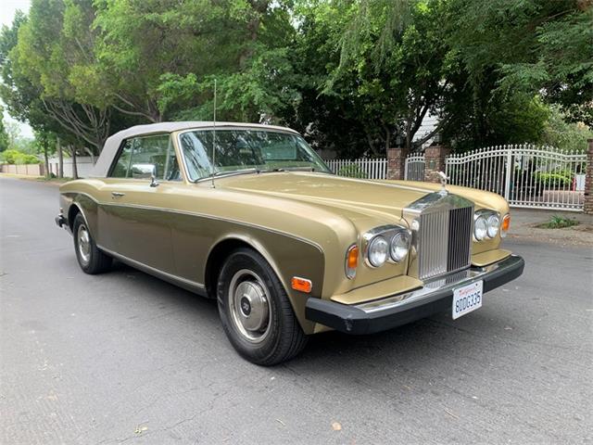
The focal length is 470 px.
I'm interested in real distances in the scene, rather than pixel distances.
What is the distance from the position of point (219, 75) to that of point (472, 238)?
12.9 metres

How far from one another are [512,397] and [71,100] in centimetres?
2866

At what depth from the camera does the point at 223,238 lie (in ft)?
11.1

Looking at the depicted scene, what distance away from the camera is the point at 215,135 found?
14.2 feet

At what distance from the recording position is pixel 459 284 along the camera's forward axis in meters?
3.08

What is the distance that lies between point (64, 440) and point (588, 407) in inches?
114

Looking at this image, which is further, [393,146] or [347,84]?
[393,146]

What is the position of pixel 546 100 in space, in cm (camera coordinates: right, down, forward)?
(742, -362, 1394)

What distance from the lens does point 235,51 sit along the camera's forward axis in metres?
15.1

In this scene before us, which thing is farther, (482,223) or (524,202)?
(524,202)

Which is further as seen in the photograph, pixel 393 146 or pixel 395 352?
pixel 393 146

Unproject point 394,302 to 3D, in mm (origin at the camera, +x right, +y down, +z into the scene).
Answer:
(566, 464, 2713)

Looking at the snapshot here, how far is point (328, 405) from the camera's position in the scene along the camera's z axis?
275 centimetres

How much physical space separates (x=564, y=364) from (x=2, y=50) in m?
36.1

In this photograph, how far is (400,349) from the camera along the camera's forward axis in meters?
3.48

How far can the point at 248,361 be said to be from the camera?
3.32 meters

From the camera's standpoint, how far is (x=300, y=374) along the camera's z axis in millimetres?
3143

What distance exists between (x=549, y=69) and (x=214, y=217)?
866cm

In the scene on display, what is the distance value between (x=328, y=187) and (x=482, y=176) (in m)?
11.4

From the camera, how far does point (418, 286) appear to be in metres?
2.94

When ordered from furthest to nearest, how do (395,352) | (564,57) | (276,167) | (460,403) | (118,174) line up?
(564,57) → (118,174) → (276,167) → (395,352) → (460,403)

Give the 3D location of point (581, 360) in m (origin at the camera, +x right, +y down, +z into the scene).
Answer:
(2.00, 0.97, 3.30)

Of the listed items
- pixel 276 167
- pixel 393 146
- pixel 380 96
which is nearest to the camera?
pixel 276 167
